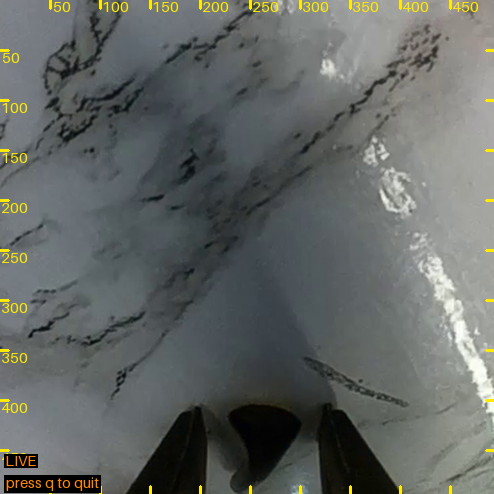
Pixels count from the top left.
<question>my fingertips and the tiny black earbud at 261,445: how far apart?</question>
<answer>around 0.4 centimetres</answer>
